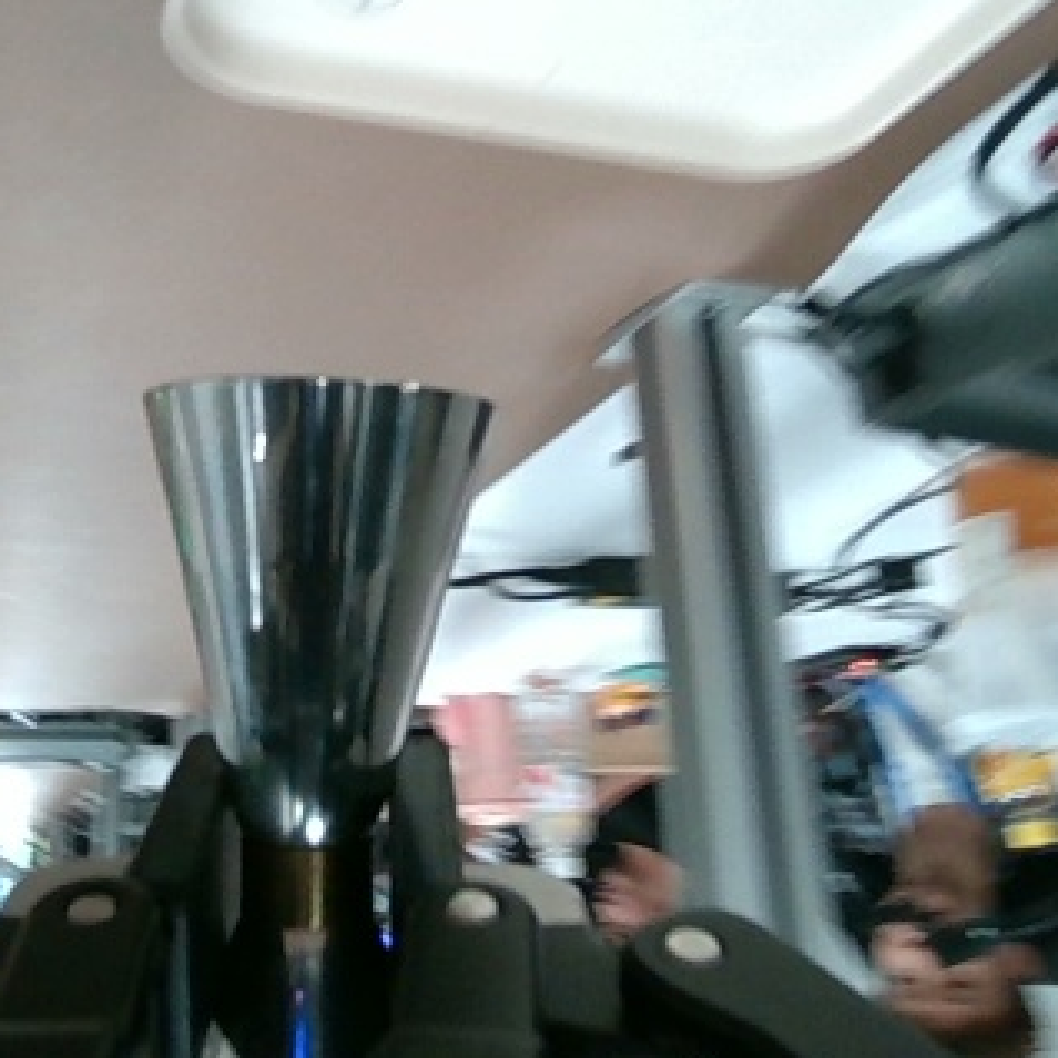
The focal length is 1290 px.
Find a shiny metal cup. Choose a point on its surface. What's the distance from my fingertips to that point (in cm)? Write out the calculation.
Where the fingertips would meet: at (312, 861), depth ≈ 16.4 cm
Shiny metal cup: at (321, 494), depth ≈ 13.3 cm
Ahead = object depth - fingertip depth = 13.3 - 16.4 = -3.1 cm
Right of the fingertips ≈ 0.3 cm
Down from the fingertips ≈ -5.0 cm
Distance = √(ahead² + right² + down²) = √((-3.1)² + 0.3² + (-5.0)²) = 5.9 cm
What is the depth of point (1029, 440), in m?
0.565
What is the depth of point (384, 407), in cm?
13.3
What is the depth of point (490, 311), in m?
0.546
